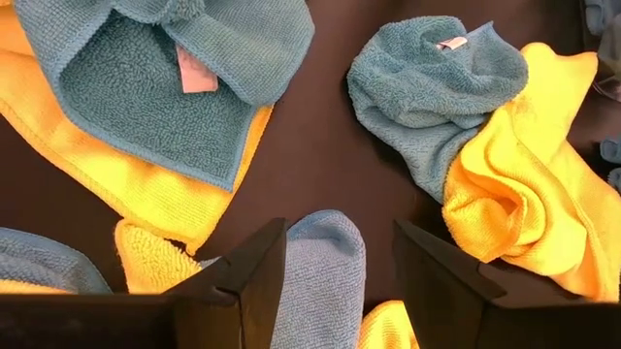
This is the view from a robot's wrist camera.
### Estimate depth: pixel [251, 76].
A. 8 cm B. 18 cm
B.

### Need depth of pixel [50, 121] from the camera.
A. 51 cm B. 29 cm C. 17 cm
C.

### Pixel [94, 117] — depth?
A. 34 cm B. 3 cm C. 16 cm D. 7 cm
C.

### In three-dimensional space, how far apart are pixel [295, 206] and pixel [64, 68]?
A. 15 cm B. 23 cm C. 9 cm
A.

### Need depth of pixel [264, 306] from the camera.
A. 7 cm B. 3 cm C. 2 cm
A.

